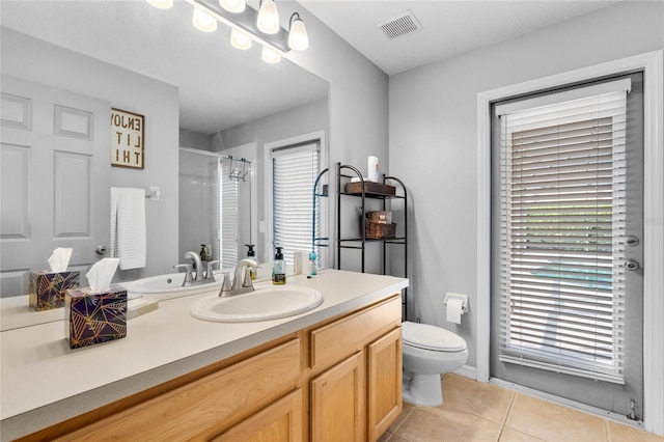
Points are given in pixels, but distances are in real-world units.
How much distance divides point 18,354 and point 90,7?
3.63ft

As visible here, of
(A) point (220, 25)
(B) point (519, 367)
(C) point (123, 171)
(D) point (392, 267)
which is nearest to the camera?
(C) point (123, 171)

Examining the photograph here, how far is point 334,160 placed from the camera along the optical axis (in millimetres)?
2096

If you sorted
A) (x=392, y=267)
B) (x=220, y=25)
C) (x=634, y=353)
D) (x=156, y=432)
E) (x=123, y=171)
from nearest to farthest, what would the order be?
(x=156, y=432)
(x=123, y=171)
(x=220, y=25)
(x=634, y=353)
(x=392, y=267)

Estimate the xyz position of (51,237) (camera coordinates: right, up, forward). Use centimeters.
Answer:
(-90, -5, 101)

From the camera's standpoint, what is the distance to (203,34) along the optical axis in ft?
4.64

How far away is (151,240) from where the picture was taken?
1269mm

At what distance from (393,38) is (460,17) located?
0.43m

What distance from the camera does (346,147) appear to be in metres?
2.19

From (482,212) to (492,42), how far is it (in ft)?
3.89

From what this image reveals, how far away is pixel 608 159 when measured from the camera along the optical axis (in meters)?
1.88

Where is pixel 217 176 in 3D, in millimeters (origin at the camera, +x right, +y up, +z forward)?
(-547, 210, 1505)

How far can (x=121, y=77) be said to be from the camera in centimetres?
117

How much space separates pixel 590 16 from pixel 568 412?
94.0 inches

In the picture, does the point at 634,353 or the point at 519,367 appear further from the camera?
the point at 519,367

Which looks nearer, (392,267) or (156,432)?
(156,432)

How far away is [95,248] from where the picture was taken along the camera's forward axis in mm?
1105

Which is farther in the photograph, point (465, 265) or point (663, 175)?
point (465, 265)

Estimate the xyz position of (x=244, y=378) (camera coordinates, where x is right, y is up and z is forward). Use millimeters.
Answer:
(-253, -453, 909)

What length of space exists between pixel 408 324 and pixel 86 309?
6.30 ft

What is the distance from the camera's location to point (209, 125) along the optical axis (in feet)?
4.80

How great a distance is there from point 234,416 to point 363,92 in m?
2.20

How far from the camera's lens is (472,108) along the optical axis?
229 centimetres
